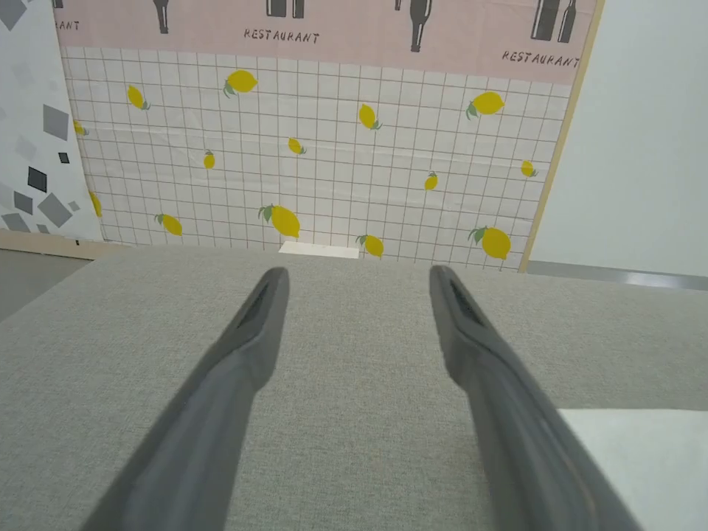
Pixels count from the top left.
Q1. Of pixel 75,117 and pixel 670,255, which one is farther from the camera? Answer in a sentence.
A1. Looking at pixel 670,255 and pixel 75,117, the one further back is pixel 670,255.

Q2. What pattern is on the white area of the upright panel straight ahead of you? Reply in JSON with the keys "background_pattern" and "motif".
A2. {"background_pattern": "grid lines", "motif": "yellow lemons"}

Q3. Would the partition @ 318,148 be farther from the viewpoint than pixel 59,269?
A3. nope

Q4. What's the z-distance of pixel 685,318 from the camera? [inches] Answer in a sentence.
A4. In this image, the depth of pixel 685,318 is roughly 16.9 inches.

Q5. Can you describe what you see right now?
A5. I see my two dark gripper fingers over a grey, fabric-like surface with a white patch at the lower right, and behind it an upright panel with a lemon-and-grid print below a pink band showing bottles and the word RESTAURANT.

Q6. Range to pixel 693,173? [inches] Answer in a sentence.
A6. Looking through the camera, pixel 693,173 is about 41.0 inches away.

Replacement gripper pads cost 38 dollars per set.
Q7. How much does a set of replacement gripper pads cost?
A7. A set of replacement gripper pads costs 38 dollars.

